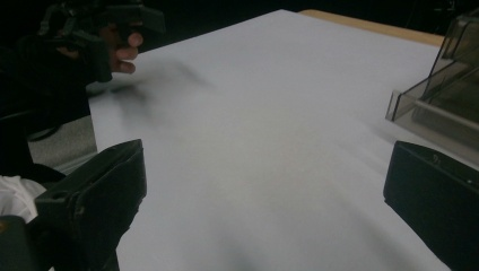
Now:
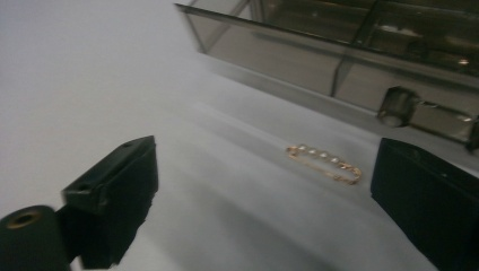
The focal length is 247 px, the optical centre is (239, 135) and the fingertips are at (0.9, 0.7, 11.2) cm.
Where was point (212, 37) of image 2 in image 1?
[402, 111]
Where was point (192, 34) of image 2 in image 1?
[393, 109]
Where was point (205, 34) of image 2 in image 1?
[401, 109]
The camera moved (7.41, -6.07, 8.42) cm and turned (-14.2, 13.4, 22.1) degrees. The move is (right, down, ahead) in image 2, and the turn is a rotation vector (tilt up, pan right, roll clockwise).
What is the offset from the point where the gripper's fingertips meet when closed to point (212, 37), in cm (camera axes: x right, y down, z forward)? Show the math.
In image 1: (402, 111)
Lens distortion: small
With the camera's turn undone = (402, 111) rotated by (14.2, -13.4, -22.1) degrees = (309, 5)
Disparity in x = 309 - 212 = 97 px
Pixels from centre = 309 - 239 = 70 px
Depth = (focal length * move right - pixels from centre * move ahead) / disparity = (247 * 7.41 - 70 * 8.42) / 97 = (1830.27 - 589.4) / 97 = 1240.87 / 97 = 12.8 cm
Right of the camera = (x - centre x) * depth / focal length = (212 - 239) * 12.8 / 247 = -1.4 cm
Down from the camera = (y - centre y) * depth / focal length = (37 - 135) * 12.8 / 247 = -5.1 cm
Offset = (right, down, depth) - fingertips = (-1.4, -5.1, 12.8) - (0.9, 0.7, 11.2) = (-2.3, -5.8, 1.6) cm
Is that point where the fingertips would close? no
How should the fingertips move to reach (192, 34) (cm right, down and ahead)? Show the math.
In image 1: (393, 109)
Lens distortion: small
With the camera's turn undone = (393, 109) rotated by (14.2, -13.4, -22.1) degrees = (301, 6)
Disparity in x = 301 - 192 = 109 px
Pixels from centre = 301 - 239 = 62 px
Depth = (focal length * move right - pixels from centre * move ahead) / disparity = (247 * 7.41 - 62 * 8.42) / 109 = (1830.27 - 522.04) / 109 = 1308.23 / 109 = 12.0 cm
Right of the camera = (x - centre x) * depth / focal length = (192 - 239) * 12.0 / 247 = -2.3 cm
Down from the camera = (y - centre y) * depth / focal length = (34 - 135) * 12.0 / 247 = -4.9 cm
Offset = (right, down, depth) - fingertips = (-2.3, -4.9, 12.0) - (0.9, 0.7, 11.2) = (-3.2, -5.6, 0.8) cm
Is that point where the fingertips would close? no
